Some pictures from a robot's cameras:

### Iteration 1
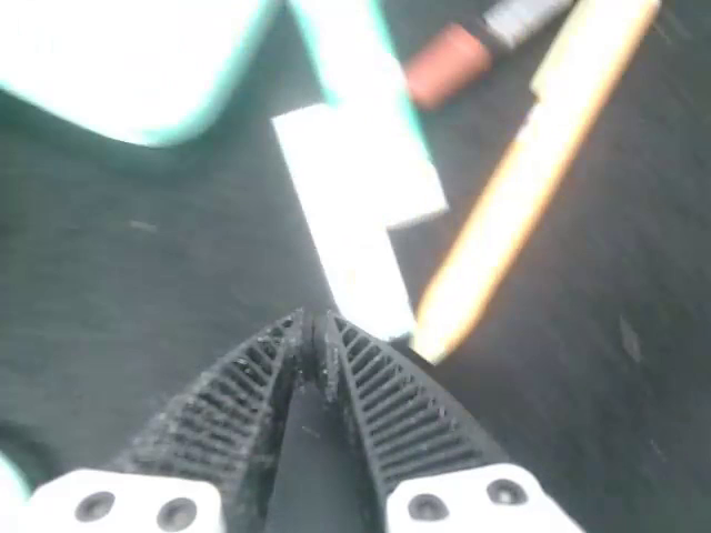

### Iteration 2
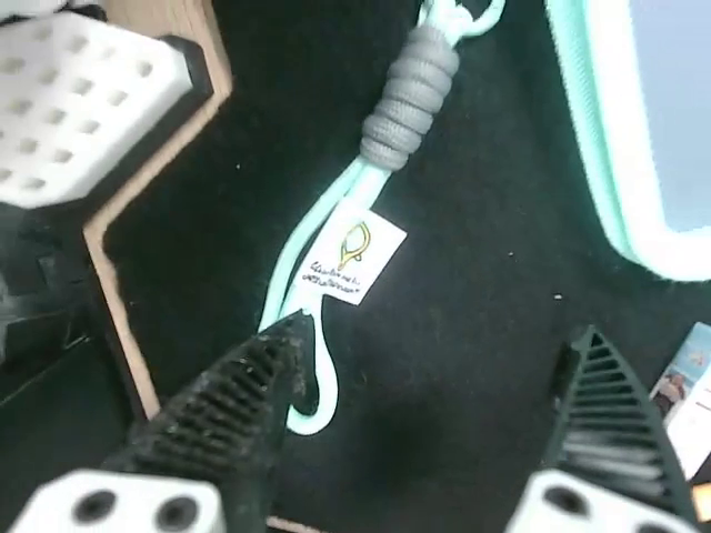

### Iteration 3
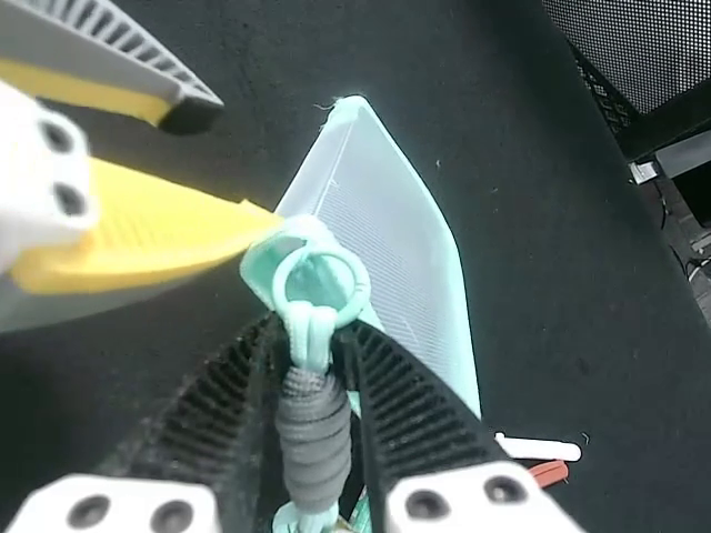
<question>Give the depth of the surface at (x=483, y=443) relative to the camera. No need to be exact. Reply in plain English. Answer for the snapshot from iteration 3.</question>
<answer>From the lens, the surface at (x=483, y=443) is about 88 millimeters away.</answer>

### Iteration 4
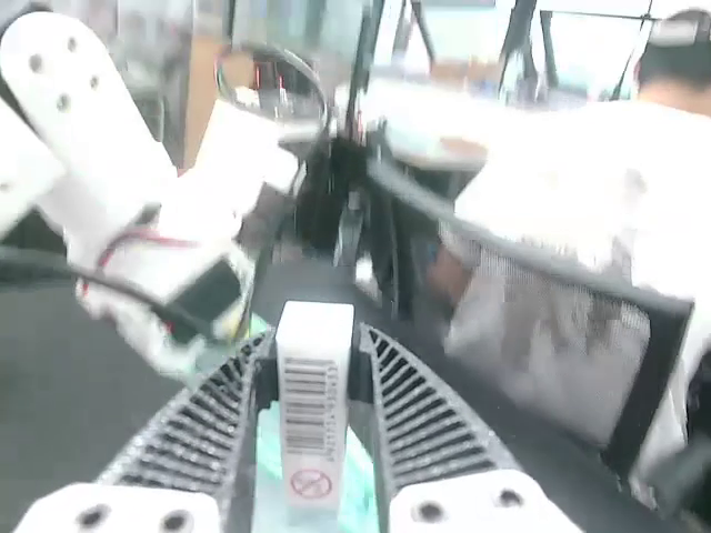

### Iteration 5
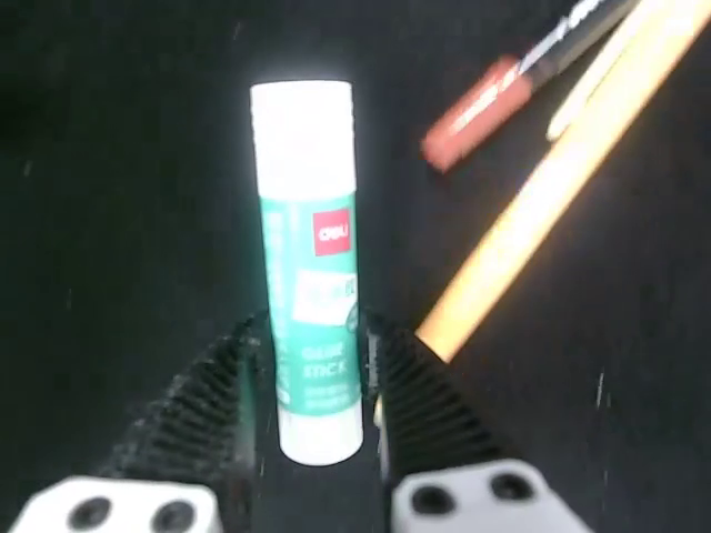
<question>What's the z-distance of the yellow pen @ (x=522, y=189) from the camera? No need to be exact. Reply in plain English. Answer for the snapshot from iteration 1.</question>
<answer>The yellow pen @ (x=522, y=189) sits 153 millimeters from the camera.</answer>

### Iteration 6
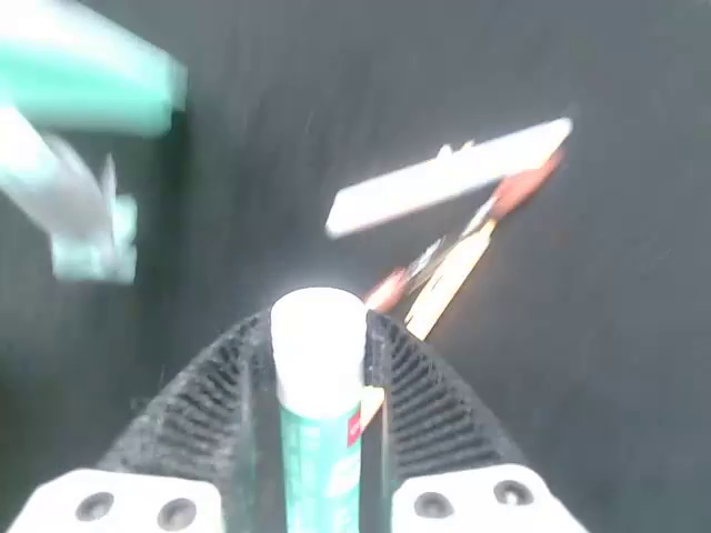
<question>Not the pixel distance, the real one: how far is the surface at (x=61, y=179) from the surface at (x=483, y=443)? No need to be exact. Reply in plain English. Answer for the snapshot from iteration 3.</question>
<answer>The real-world distance between the surface at (x=61, y=179) and the surface at (x=483, y=443) is approximately 83 millimeters.</answer>
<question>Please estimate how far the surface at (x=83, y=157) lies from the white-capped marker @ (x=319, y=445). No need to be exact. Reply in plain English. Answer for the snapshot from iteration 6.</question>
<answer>The segment joining the surface at (x=83, y=157) and the white-capped marker @ (x=319, y=445) has a length of 196 millimeters.</answer>
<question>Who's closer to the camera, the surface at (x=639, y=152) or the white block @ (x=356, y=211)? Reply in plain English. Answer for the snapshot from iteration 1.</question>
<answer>Of the surface at (x=639, y=152) and the white block @ (x=356, y=211), the lower depth value goes to the white block @ (x=356, y=211).</answer>
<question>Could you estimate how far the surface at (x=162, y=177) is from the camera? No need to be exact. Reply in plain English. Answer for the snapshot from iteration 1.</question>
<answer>The depth at the surface at (x=162, y=177) is 146 millimeters.</answer>
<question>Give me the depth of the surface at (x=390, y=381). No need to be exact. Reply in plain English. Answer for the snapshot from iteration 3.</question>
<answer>The distance between the lens and the surface at (x=390, y=381) is 106 millimeters.</answer>
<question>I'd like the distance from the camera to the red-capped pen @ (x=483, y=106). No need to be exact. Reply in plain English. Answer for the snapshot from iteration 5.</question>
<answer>The camera is separated from the red-capped pen @ (x=483, y=106) by 111 millimeters.</answer>
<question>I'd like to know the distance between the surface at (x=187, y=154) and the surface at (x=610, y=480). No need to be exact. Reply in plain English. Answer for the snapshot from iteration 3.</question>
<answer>The Euclidean distance from the surface at (x=187, y=154) to the surface at (x=610, y=480) measures 368 millimeters.</answer>
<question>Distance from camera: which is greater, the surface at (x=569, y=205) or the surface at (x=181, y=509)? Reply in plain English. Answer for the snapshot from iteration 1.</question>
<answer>From the camera's viewpoint, the farther of the surface at (x=569, y=205) and the surface at (x=181, y=509) is the surface at (x=569, y=205).</answer>
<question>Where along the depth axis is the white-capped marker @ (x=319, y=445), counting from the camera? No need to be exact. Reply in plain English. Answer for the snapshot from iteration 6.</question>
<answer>Seen from the camera, the white-capped marker @ (x=319, y=445) lies at a depth of 128 millimeters.</answer>
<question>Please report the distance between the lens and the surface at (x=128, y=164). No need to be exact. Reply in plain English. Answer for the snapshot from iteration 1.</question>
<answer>The estimated depth of the surface at (x=128, y=164) from the camera is 145 millimeters.</answer>
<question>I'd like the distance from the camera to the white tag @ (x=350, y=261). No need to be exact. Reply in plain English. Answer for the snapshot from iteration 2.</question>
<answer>The range from the camera to the white tag @ (x=350, y=261) is 159 millimeters.</answer>
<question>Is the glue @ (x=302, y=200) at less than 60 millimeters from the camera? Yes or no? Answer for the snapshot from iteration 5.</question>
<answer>No</answer>
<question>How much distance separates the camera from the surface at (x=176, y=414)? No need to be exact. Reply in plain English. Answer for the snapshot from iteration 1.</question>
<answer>The estimated depth of the surface at (x=176, y=414) from the camera is 92 millimeters.</answer>
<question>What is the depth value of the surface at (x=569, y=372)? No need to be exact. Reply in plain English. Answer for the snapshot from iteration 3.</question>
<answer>The surface at (x=569, y=372) appears at a camera distance of 375 millimeters.</answer>
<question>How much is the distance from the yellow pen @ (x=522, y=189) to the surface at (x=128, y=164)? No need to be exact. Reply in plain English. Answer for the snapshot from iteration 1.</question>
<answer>The yellow pen @ (x=522, y=189) and the surface at (x=128, y=164) are 116 millimeters apart.</answer>
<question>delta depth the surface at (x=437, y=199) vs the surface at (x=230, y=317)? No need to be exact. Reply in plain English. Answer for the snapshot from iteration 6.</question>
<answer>The depth offset of the surface at (x=437, y=199) relative to the surface at (x=230, y=317) is 38 millimeters.</answer>
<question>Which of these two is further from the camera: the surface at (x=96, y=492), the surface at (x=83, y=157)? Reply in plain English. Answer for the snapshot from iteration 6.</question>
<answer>Of the surface at (x=96, y=492) and the surface at (x=83, y=157), the more remote from the camera is the surface at (x=83, y=157).</answer>
